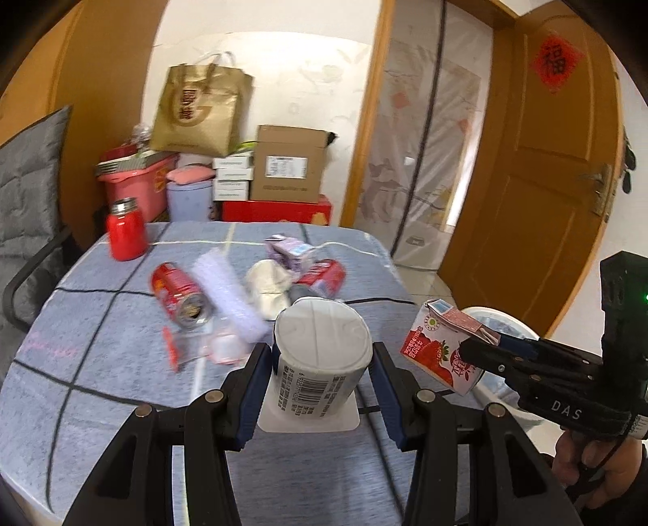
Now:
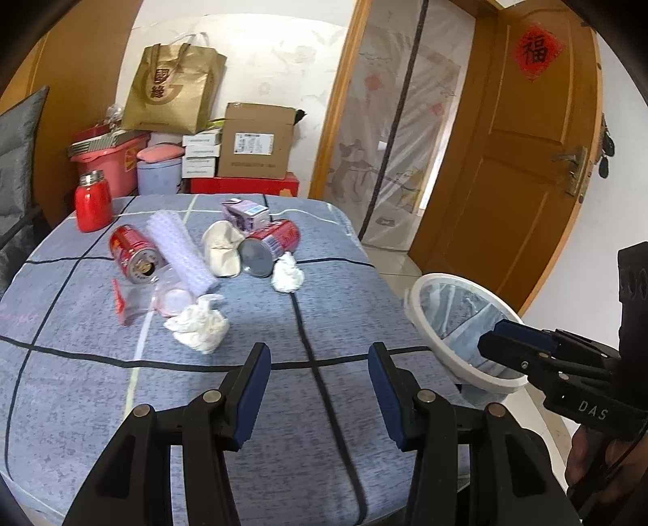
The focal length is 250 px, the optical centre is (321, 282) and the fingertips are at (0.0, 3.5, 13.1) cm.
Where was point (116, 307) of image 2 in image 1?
[165, 351]
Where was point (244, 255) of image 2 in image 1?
[294, 299]
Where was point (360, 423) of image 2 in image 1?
[407, 463]
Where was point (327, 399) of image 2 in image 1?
[379, 443]
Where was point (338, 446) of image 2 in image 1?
[388, 485]
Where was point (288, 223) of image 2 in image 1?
[335, 265]
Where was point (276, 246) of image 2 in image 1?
[326, 291]
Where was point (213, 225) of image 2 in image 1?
[258, 264]
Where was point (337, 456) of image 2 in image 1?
[387, 493]
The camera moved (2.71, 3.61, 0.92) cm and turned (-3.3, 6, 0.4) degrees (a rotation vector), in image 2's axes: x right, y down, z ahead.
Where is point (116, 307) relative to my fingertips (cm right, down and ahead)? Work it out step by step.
In image 1: (165, 351)
Lens distortion: too large to triangulate
Depth ≈ 16.4 cm
Right of the camera ≈ -18.0 cm
Down from the camera ≈ 2.1 cm
Offset = (right, down, depth) − fingertips = (-18.0, 2.1, 16.4) − (0.0, 3.5, 13.1) = (-18.0, -1.4, 3.3) cm
Is that point where the fingertips would close? no
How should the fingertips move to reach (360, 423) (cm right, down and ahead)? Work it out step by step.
In image 1: (407, 463)
Lens distortion: too large to triangulate
Depth ≈ 16.8 cm
Right of the camera ≈ 3.0 cm
Down from the camera ≈ 10.8 cm
Offset = (right, down, depth) − fingertips = (3.0, 10.8, 16.8) − (0.0, 3.5, 13.1) = (3.0, 7.3, 3.7) cm
Is that point where the fingertips would close? no
